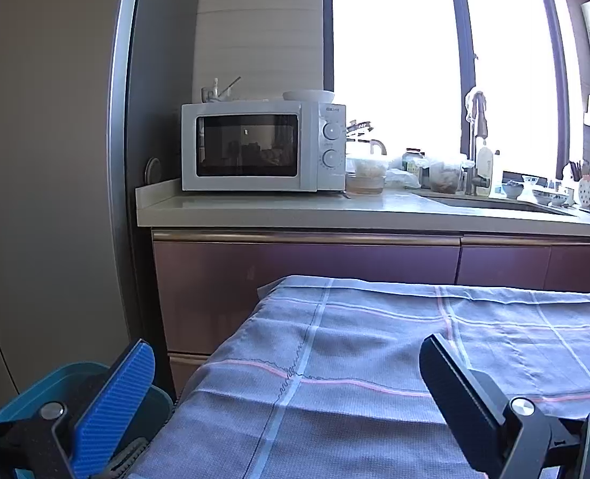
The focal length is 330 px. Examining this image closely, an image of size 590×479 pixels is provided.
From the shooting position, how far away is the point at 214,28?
1.069m

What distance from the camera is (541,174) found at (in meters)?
1.404

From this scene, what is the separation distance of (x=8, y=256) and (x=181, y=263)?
474mm

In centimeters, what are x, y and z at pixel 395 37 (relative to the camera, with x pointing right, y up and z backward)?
(45.0, 90.1, -122.2)

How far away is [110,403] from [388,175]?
122.9 centimetres

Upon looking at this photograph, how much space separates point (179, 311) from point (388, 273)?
0.497 meters

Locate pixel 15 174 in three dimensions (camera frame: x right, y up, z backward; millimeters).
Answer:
(-640, 156, -543)

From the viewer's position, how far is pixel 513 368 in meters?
0.276

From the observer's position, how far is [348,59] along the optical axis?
1.246 meters

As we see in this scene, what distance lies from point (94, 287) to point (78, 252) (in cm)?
8.5

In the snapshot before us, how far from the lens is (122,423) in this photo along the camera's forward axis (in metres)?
0.077

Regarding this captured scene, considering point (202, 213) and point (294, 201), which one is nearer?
point (202, 213)

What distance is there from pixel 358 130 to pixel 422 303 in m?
0.914

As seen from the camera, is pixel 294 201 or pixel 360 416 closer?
pixel 360 416

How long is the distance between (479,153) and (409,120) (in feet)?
1.104

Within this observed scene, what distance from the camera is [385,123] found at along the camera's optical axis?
4.293 feet

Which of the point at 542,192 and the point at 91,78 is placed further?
the point at 542,192

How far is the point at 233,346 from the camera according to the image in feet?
1.078

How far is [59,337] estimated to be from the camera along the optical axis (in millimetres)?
646

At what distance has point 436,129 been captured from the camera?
1.323 meters

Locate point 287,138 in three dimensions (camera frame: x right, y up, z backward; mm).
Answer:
(-19, 266, -841)

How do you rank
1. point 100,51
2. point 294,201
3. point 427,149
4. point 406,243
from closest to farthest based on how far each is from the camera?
point 100,51, point 406,243, point 294,201, point 427,149

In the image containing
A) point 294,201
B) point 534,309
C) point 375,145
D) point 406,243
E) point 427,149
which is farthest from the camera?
point 427,149
